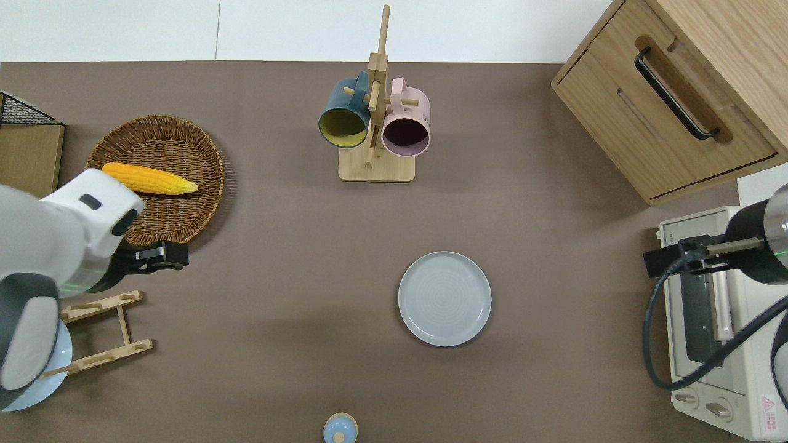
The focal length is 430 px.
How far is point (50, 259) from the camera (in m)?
0.354
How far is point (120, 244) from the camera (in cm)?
47.0
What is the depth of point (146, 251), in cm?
50.7
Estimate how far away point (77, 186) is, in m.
0.419
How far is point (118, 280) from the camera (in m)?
0.476
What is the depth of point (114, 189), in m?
0.426
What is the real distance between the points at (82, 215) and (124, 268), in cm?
9.1
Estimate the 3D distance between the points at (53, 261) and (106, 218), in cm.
6.5
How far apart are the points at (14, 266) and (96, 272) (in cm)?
10.3
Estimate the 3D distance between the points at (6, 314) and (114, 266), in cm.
15.8
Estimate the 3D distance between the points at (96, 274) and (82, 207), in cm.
6.7
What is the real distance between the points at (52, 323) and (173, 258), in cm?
18.6
